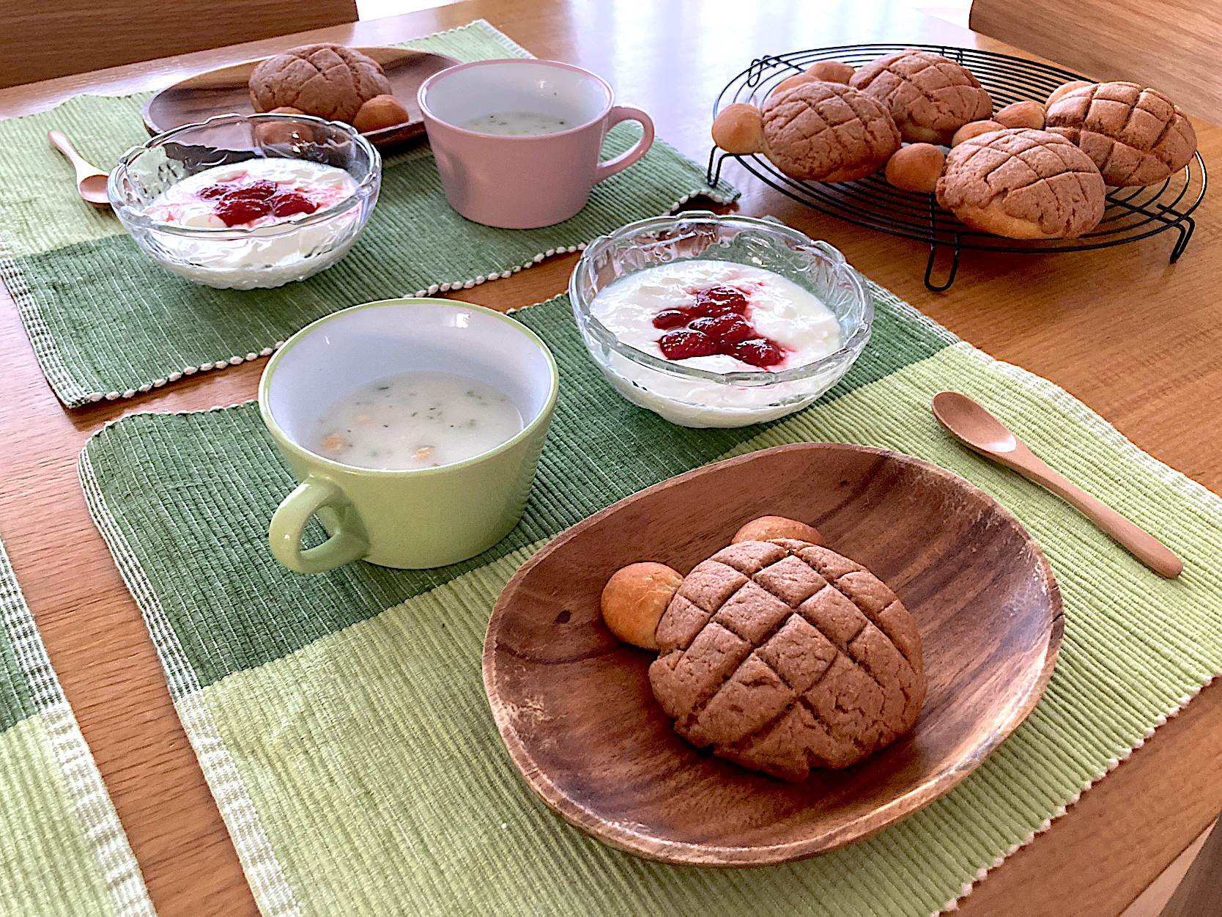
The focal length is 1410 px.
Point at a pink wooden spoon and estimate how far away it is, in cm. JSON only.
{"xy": [1039, 472], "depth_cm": 61.4}
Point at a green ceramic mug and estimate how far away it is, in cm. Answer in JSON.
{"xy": [404, 495], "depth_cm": 52.8}
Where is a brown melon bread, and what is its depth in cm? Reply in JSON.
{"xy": [788, 659], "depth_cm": 48.4}
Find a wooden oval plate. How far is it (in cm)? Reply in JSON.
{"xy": [719, 800], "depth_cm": 47.7}
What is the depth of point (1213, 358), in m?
0.70
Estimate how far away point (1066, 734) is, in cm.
51.9
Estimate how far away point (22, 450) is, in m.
0.62
